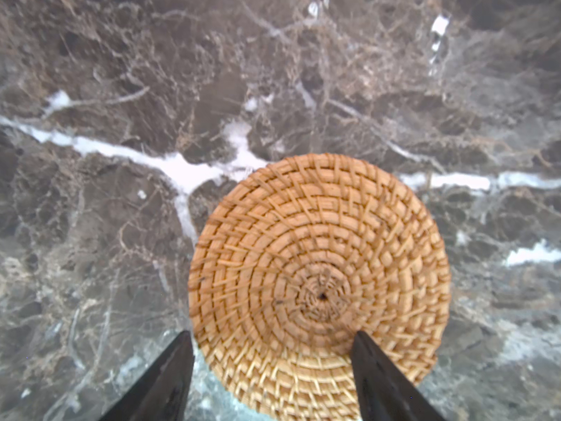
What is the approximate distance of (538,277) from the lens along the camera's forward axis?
103 millimetres

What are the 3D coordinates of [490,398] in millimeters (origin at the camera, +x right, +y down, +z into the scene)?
(91, 76, 106)

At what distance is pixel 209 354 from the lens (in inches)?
3.56

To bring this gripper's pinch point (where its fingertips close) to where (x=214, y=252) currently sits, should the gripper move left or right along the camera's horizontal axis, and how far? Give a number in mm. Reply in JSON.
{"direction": "left", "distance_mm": 20}

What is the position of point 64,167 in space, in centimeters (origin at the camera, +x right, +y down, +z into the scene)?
(-9.1, -1.7, 9.5)

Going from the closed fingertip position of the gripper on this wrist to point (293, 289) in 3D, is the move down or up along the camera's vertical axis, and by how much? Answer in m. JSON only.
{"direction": "up", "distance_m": 0.022}

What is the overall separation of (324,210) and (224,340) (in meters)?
0.06

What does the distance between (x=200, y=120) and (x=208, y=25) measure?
0.04 m

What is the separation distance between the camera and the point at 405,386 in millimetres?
67

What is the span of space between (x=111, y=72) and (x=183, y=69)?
0.03m

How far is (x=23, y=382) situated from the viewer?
0.10 metres

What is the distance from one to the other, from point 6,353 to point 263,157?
14.2cm

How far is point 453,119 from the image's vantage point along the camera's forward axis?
3.82 inches

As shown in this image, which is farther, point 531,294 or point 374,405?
point 531,294

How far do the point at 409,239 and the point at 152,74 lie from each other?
0.12 m

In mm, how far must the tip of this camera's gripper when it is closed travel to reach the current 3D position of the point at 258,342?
4

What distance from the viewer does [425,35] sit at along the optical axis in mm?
94

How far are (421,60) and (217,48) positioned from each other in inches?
3.18

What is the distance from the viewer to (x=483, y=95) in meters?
0.10

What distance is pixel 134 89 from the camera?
93 mm

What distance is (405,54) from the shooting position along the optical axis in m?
0.10

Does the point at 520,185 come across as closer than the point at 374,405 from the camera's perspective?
No

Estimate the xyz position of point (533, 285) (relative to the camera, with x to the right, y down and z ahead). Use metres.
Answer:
(0.105, 0.029, 0.103)

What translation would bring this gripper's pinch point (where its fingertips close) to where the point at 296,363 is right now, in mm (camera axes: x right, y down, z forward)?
(11, 7, 0)
